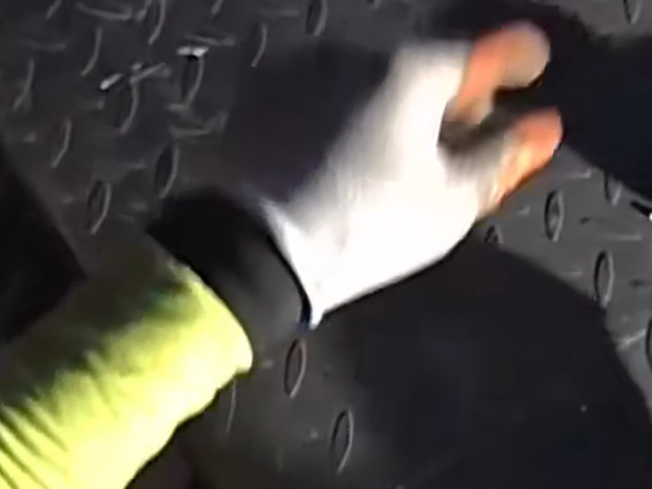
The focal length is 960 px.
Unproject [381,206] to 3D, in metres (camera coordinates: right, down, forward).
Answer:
(0.020, -0.013, 0.353)

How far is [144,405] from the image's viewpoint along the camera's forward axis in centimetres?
33.8

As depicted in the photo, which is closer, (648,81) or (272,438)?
(272,438)

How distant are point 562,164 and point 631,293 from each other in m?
0.083

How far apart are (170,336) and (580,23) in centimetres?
35.8

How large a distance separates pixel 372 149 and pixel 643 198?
0.242 meters

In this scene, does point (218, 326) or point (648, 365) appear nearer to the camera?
point (218, 326)

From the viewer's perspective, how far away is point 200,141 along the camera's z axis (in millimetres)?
527

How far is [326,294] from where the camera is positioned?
35.0 cm

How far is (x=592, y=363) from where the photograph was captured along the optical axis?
0.496 metres

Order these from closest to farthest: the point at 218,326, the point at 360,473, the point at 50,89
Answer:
the point at 218,326 → the point at 360,473 → the point at 50,89

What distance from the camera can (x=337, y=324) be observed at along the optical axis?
1.601ft

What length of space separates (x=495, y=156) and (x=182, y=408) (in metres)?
0.154

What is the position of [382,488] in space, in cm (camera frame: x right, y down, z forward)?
(2.8, 11.9, 46.1)

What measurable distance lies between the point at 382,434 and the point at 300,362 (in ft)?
0.180

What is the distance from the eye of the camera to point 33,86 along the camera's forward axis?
0.538 m

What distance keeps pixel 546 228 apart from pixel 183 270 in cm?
25.0

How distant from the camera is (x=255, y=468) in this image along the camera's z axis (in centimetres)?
46.2

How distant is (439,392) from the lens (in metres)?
0.483

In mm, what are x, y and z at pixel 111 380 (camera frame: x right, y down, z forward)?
(-74, 47, 328)

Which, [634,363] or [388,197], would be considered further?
[634,363]

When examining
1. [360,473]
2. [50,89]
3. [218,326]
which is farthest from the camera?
[50,89]

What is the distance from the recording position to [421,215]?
362 mm
